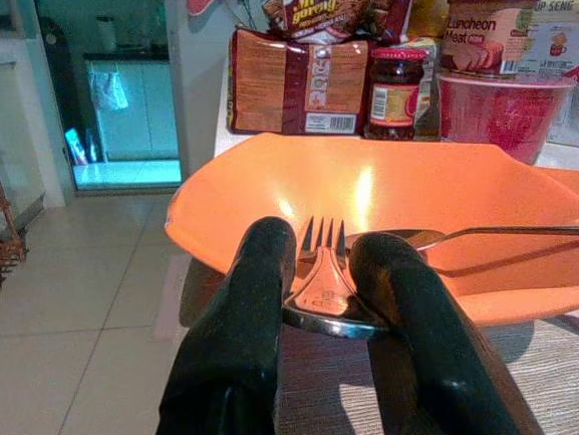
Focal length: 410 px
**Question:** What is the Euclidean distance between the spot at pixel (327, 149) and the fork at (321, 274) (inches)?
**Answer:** About 6.3 in, straight-line.

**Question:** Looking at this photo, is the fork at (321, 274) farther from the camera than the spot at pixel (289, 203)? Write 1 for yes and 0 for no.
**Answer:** 0

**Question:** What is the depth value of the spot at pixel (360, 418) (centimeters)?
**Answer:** Roughly 14.1 cm.

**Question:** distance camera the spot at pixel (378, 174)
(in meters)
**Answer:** It's roughly 0.253 m from the lens.

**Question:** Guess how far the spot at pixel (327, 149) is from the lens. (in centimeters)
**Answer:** Roughly 25.8 cm.

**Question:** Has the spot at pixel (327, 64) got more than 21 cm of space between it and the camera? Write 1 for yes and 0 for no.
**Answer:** 1

